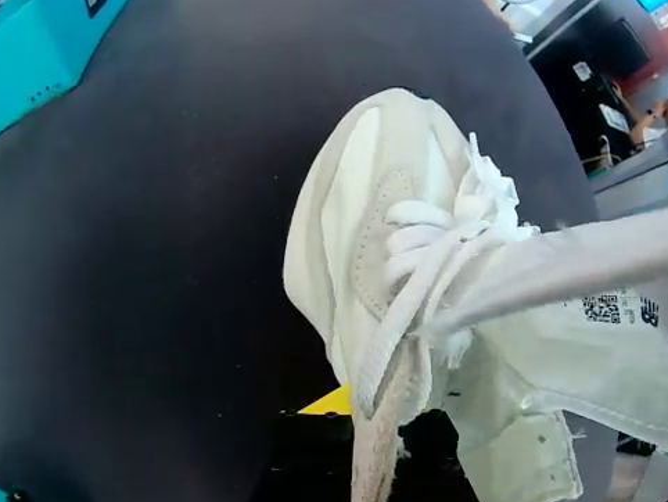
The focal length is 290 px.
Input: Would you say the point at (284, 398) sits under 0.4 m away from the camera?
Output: Yes
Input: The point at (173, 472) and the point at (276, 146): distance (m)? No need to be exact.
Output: Estimated: 0.25 m.
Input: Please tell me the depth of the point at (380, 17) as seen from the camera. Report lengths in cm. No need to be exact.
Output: The camera is 28 cm from the point at (380, 17).
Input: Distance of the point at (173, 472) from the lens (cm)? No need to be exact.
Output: 14 cm or so.
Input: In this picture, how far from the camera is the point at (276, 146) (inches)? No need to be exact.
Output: About 8 in from the camera.
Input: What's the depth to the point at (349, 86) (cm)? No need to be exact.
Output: I'd say 24 cm.
